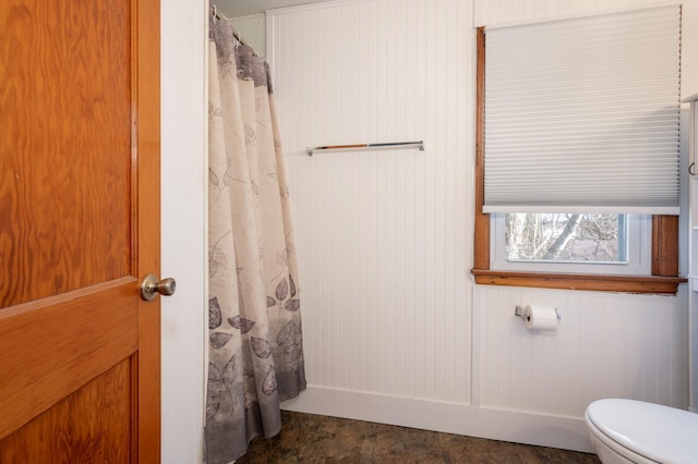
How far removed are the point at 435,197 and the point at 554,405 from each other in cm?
115

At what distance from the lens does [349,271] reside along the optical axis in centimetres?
176

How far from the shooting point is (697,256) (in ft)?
4.34

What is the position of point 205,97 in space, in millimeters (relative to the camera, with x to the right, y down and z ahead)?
(-499, -468, 1117)

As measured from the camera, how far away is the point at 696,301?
52.0 inches

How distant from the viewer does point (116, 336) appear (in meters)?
0.73

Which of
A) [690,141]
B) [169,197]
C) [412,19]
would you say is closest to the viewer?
[169,197]

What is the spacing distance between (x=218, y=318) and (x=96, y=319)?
61 cm

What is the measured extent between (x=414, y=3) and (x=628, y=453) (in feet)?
6.63

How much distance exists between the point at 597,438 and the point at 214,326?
140cm

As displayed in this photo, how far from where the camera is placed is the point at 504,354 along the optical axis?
1.59m

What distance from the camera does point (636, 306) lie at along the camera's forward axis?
147cm

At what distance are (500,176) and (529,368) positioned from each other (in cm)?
95

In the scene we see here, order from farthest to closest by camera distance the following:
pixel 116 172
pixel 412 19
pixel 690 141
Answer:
pixel 412 19 > pixel 690 141 > pixel 116 172

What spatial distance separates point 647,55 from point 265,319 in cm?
207

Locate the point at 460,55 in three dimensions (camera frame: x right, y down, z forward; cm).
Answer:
(56, -89, 162)

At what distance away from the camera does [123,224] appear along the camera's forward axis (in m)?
0.77

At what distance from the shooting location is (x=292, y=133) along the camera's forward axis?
6.00 feet

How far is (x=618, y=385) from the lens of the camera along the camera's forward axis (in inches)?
58.4

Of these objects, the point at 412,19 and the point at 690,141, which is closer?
the point at 690,141

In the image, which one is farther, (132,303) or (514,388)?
(514,388)

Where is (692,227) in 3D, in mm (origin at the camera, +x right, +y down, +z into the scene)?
(1399, -20, 1311)
